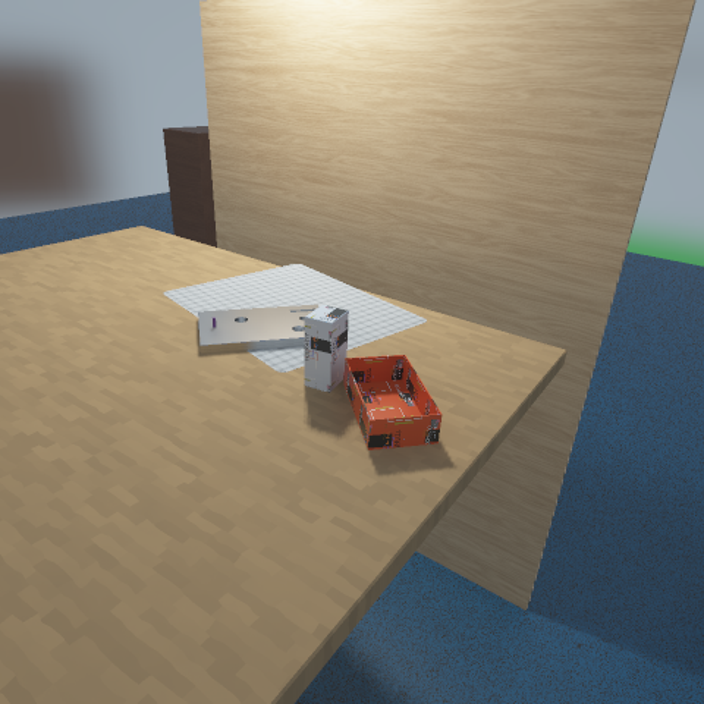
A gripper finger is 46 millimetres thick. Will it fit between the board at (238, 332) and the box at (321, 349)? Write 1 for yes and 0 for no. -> 1
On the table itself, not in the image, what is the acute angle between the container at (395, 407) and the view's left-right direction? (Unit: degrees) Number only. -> 79
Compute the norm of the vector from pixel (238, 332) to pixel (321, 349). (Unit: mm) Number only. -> 199
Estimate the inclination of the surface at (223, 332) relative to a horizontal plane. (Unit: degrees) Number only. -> 1
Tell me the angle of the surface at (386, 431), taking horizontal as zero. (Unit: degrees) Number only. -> 90
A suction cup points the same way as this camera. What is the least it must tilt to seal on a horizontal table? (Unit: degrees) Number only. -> 63
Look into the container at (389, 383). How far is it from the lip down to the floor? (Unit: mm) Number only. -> 39
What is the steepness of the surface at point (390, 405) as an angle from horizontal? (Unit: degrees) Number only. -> 0
